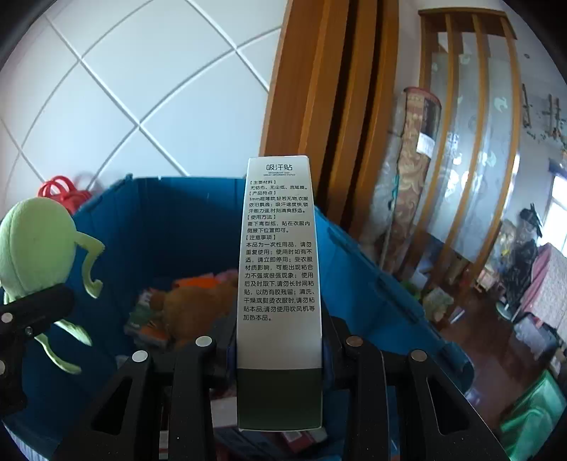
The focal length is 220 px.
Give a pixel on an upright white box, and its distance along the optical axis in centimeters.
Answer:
[278, 269], 10.1 centimeters

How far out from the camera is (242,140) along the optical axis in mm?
702

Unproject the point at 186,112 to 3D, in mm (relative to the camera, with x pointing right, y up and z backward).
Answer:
(-305, 426, -581)

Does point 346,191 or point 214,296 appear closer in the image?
point 214,296

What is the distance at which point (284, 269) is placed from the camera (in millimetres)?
101

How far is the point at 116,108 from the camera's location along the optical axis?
18.38 inches

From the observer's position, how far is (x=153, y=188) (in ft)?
1.534

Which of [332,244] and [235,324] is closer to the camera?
[235,324]

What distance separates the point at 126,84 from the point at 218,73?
0.323 meters

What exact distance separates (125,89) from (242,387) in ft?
2.724

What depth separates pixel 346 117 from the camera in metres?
0.643

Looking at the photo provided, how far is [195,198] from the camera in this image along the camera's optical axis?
0.509 metres

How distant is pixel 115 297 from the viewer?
316 mm

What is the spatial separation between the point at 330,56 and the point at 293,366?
0.798 m

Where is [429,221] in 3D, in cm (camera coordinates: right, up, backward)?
(85.2, 11.8, -102.9)

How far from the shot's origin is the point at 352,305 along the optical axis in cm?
22.6

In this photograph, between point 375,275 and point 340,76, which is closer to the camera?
point 375,275

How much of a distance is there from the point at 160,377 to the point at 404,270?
1371 mm
